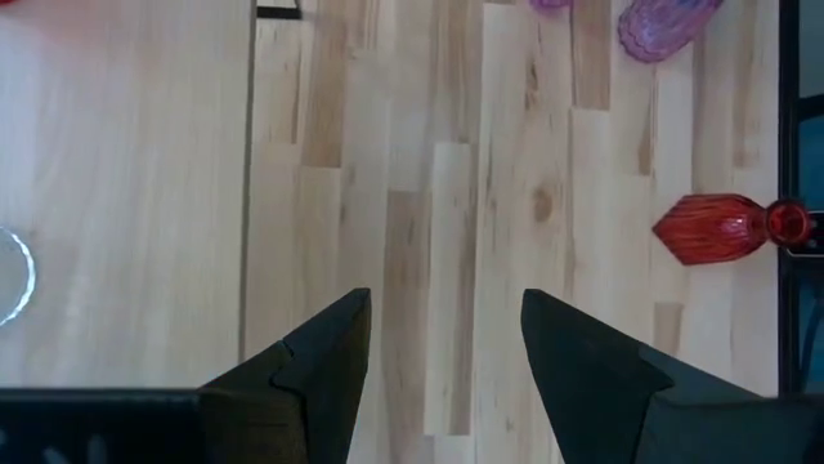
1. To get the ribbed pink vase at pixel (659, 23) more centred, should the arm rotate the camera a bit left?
No
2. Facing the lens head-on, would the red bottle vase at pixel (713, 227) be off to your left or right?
Left
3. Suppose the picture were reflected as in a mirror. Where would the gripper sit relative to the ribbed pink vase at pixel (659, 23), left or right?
Right
